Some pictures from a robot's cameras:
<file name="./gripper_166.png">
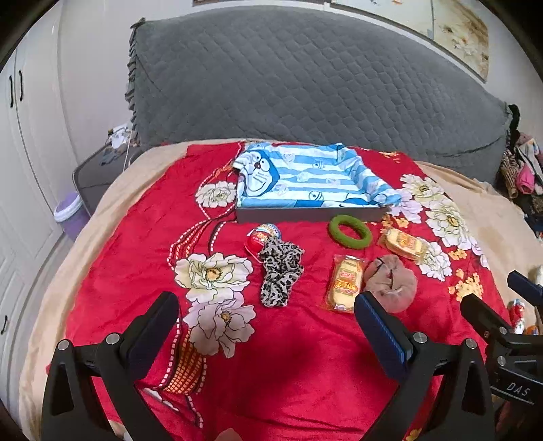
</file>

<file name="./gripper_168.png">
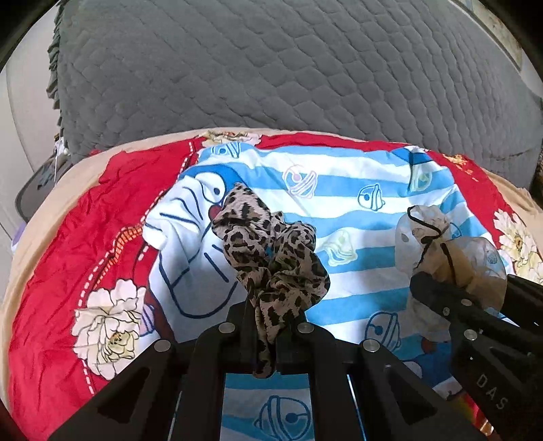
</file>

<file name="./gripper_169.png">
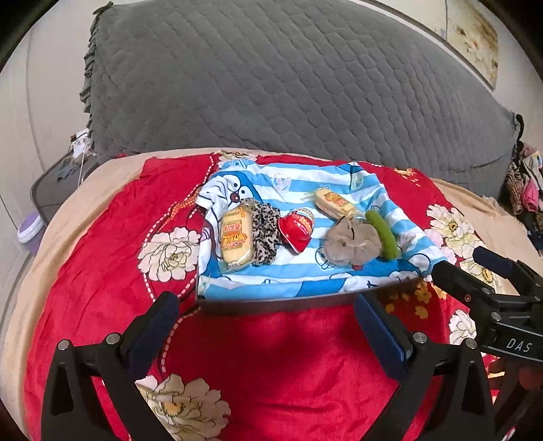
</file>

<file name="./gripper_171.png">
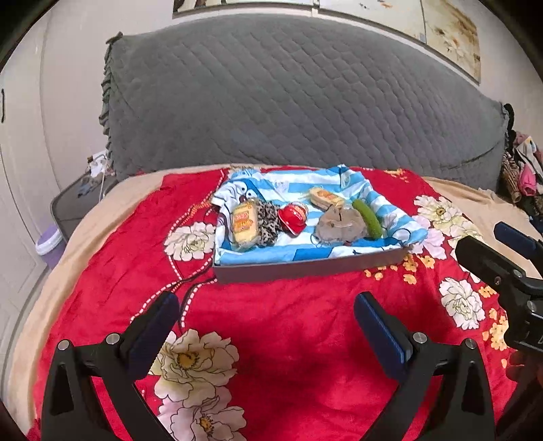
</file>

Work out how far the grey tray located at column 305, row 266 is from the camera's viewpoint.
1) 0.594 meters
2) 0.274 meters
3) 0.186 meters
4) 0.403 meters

2)

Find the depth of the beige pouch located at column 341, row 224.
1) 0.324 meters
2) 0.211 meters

1)

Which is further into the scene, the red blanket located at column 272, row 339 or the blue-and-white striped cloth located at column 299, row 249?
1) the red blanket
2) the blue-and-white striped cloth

2)

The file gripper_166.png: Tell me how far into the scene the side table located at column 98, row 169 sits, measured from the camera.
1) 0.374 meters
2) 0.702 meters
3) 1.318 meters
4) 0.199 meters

2)

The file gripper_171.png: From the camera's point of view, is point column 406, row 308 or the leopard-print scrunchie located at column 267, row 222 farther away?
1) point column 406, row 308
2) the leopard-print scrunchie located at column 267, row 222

2)

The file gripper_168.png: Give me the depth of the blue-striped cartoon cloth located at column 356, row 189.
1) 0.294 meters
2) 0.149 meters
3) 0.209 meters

3)

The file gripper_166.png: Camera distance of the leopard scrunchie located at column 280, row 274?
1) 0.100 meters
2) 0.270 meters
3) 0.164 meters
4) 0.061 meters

2)

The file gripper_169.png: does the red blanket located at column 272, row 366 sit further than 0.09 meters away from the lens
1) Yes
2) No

1)

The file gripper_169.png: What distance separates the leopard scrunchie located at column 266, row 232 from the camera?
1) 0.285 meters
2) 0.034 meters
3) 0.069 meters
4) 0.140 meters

1)

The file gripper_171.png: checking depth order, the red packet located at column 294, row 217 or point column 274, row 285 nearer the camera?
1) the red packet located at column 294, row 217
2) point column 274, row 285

2)

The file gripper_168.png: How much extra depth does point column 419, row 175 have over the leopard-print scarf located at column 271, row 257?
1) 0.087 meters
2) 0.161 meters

1)

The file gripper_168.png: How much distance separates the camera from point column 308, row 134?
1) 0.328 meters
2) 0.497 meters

1)

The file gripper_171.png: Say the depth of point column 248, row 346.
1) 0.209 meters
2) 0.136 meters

1)

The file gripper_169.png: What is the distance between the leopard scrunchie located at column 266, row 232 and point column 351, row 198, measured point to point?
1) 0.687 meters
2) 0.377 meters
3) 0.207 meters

3)

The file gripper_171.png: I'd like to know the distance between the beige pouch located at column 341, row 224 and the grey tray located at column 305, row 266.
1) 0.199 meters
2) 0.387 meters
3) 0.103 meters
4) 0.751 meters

3)

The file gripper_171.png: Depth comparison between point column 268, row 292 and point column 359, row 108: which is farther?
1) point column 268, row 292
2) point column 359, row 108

2)

